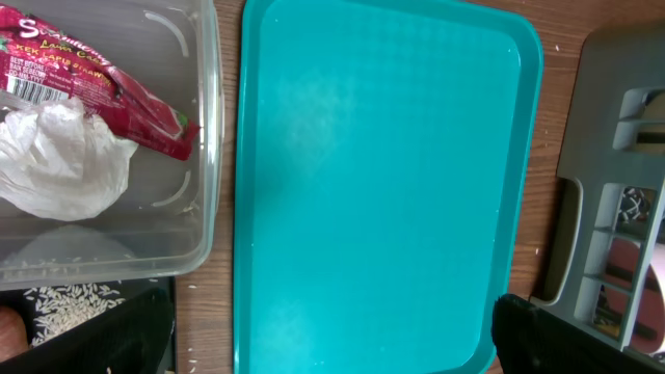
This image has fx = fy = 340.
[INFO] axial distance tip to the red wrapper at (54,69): 16.7 centimetres
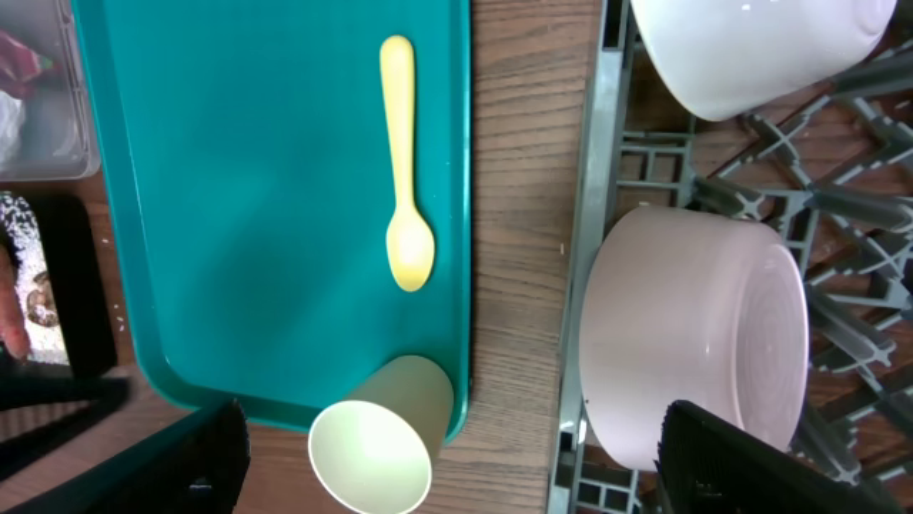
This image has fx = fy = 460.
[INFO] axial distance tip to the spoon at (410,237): 21.0 centimetres
